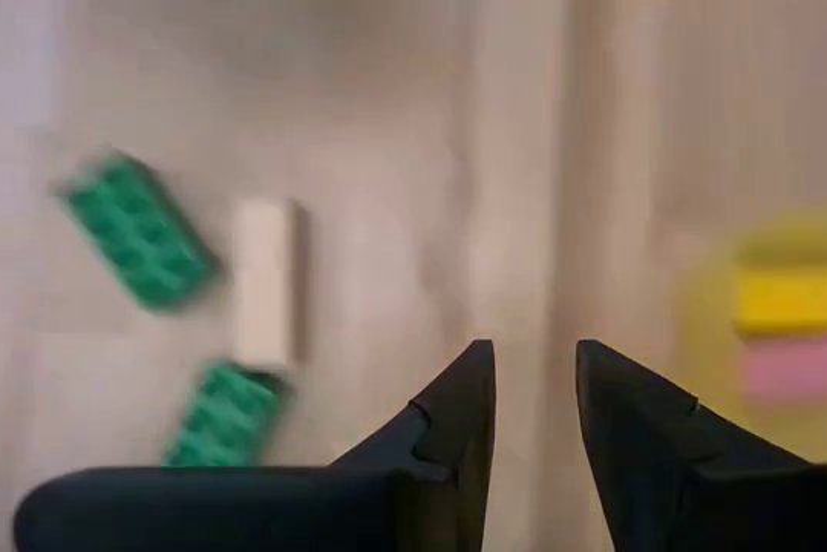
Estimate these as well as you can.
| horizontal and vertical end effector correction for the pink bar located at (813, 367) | 14.0 cm to the right; 5.8 cm down |
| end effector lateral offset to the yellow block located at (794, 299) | 13.1 cm to the right |
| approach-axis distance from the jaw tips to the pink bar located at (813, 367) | 10.0 cm |
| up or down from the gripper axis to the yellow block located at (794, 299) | down |
